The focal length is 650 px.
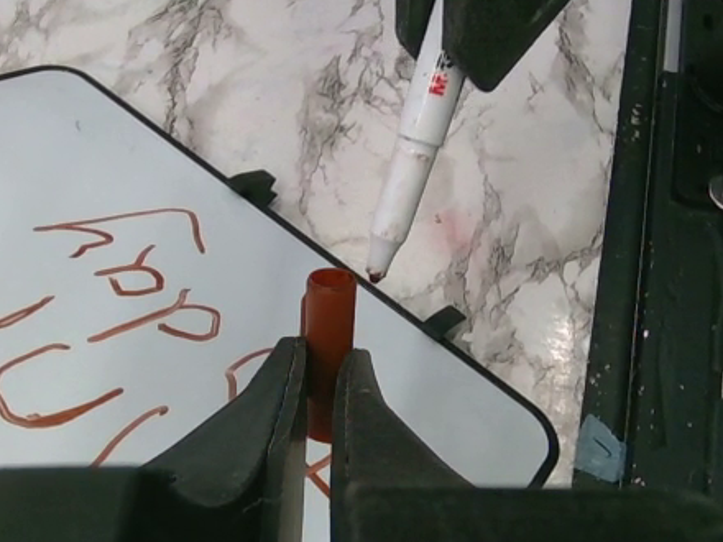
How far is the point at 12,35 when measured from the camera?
1.636 feet

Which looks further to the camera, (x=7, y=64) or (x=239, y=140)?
(x=7, y=64)

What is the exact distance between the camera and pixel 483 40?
0.116 metres

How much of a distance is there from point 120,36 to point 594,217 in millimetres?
376

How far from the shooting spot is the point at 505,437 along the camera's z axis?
1.043 ft

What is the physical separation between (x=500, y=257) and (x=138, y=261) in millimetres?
221

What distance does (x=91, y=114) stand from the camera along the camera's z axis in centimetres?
41.8

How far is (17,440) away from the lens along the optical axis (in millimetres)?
251

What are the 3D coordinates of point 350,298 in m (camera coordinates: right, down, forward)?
(-0.002, 0.006, 0.139)

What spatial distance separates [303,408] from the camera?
119 mm

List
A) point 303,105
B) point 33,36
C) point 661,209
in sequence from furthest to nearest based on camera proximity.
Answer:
point 33,36 > point 303,105 > point 661,209

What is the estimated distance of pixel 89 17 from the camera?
1.658ft

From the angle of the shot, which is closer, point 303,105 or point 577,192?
point 577,192

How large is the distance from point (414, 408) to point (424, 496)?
0.288 m

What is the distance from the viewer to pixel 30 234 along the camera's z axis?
331 mm

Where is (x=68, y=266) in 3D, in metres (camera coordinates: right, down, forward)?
(-0.149, -0.002, 0.322)

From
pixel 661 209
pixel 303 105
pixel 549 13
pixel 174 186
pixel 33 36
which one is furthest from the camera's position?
pixel 33 36

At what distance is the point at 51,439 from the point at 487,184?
30.6 cm

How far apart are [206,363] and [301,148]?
0.200 metres

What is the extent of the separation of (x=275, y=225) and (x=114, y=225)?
0.302ft

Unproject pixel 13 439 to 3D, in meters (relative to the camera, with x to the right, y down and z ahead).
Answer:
(-0.139, 0.067, 0.251)

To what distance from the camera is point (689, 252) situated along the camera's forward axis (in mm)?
417

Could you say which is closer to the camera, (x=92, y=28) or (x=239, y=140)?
(x=239, y=140)
